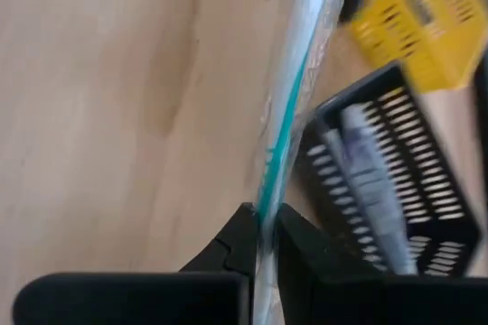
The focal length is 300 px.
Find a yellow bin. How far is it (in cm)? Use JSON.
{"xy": [448, 37], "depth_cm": 33.0}
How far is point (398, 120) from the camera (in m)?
0.222
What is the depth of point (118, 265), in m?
0.144
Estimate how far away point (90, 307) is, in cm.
3.5
